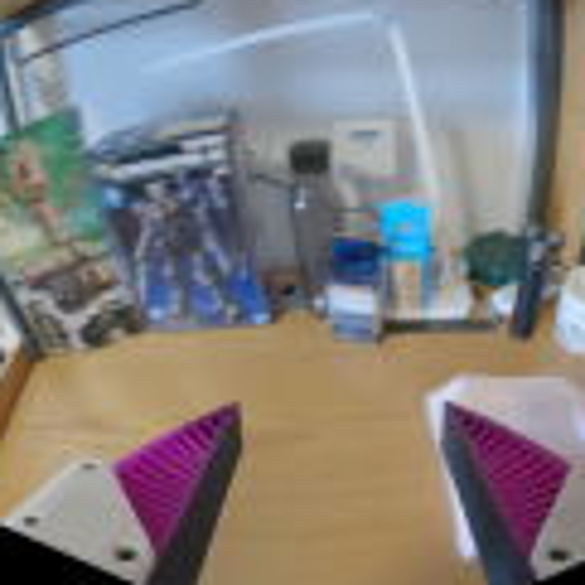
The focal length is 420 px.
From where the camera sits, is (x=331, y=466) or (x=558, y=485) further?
(x=331, y=466)

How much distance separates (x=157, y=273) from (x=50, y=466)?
32.2 cm

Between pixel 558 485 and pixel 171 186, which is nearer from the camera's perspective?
pixel 558 485

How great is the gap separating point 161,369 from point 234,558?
0.307 m

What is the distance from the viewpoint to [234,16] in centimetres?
51.4

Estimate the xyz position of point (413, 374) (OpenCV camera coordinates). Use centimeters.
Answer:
(15.1, 10.7, 51.9)

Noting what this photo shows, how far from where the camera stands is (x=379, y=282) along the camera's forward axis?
0.525 meters

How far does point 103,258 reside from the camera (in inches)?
22.92

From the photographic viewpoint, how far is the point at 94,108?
596 millimetres

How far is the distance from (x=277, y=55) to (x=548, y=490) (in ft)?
2.029

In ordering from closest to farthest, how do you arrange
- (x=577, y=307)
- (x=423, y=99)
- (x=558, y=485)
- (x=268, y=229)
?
(x=558, y=485), (x=577, y=307), (x=423, y=99), (x=268, y=229)

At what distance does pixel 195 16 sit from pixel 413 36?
32.6 centimetres

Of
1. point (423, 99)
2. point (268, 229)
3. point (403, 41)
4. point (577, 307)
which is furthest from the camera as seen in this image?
point (268, 229)

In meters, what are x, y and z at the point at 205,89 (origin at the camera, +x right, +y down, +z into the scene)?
(-0.139, -0.304, 0.583)

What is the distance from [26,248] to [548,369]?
74.9cm

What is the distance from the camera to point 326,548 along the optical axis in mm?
360

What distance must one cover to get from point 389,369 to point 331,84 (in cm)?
41.7

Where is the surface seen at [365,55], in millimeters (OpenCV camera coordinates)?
(101, -345, 544)

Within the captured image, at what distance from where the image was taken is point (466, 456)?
115mm

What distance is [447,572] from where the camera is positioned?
312 millimetres

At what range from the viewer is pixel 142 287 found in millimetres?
596

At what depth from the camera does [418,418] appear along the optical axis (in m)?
0.464
